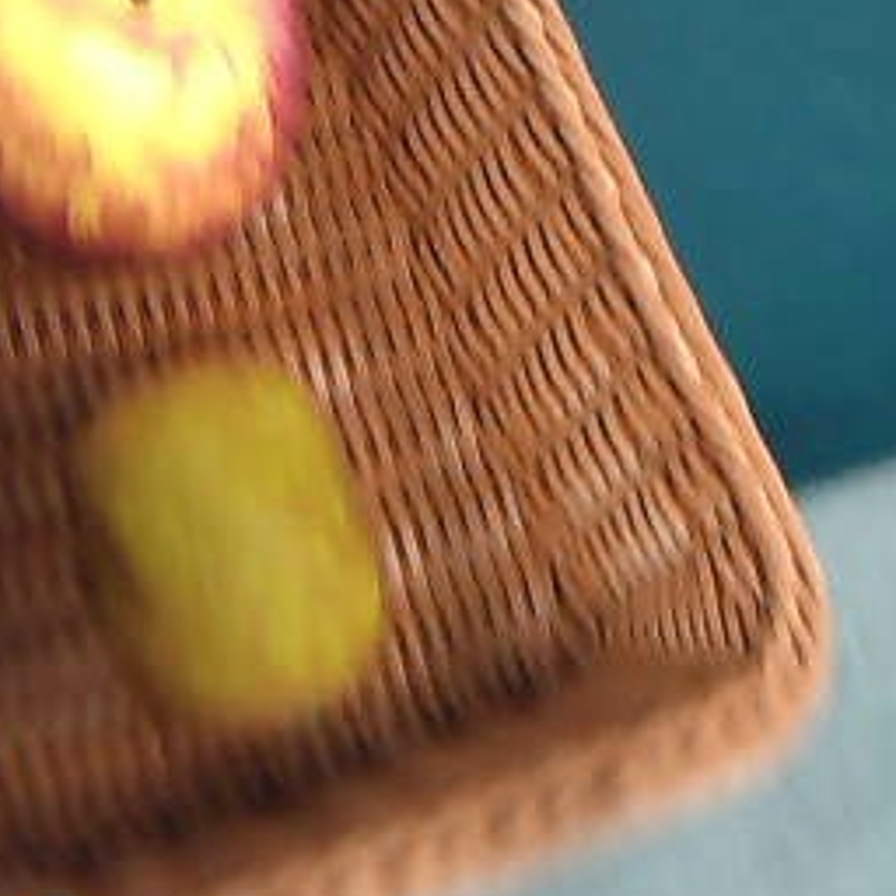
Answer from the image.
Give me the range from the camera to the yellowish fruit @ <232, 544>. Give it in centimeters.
Depth: 28.6 centimeters.
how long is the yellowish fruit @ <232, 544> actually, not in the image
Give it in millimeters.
Around 69 millimeters long.
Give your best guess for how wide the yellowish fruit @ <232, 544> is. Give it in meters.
0.048 meters or so.
